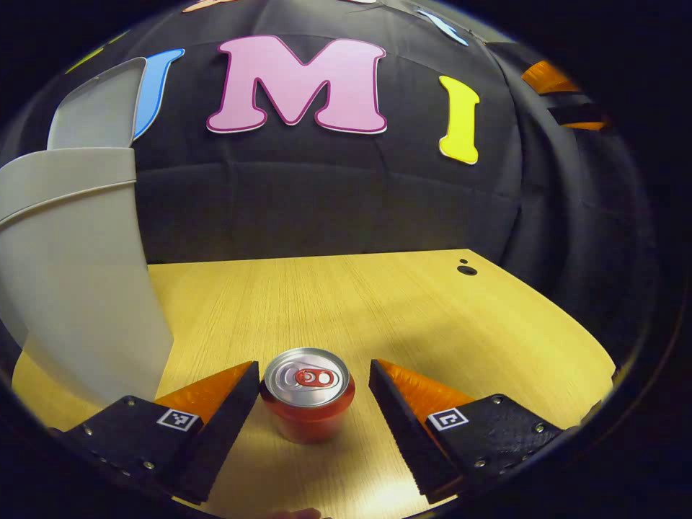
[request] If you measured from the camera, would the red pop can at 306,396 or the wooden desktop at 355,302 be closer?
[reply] The red pop can is closer.
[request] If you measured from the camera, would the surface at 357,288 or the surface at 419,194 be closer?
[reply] The surface at 357,288 is closer.
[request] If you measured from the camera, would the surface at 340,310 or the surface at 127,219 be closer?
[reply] The surface at 127,219 is closer.
